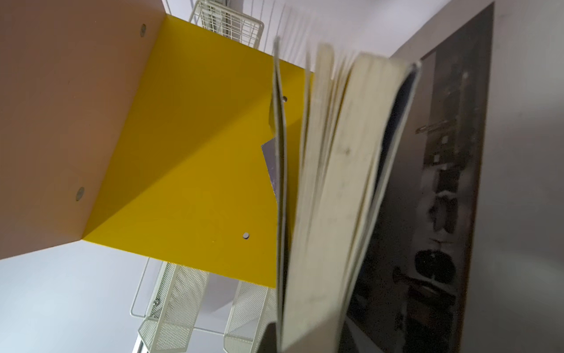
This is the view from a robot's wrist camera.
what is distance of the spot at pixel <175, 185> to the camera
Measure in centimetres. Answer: About 26.7 cm
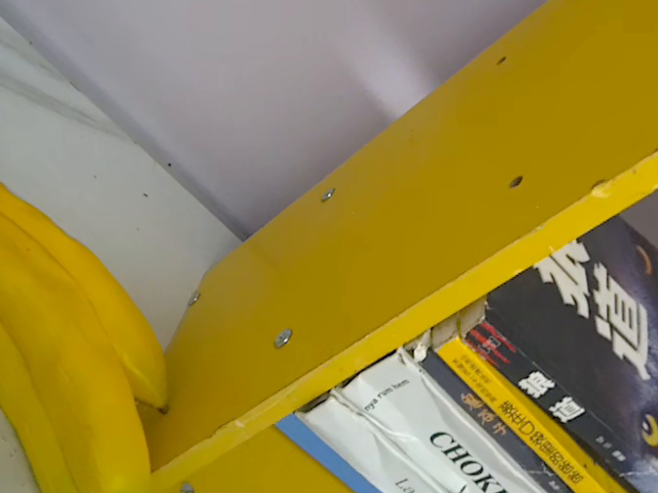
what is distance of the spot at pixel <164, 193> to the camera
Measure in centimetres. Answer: About 53.1 cm
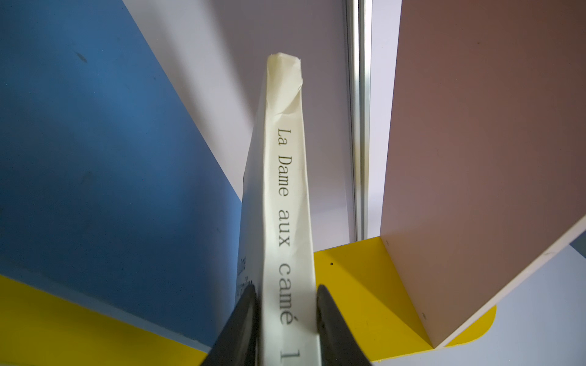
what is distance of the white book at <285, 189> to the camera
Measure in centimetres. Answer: About 10.0 cm
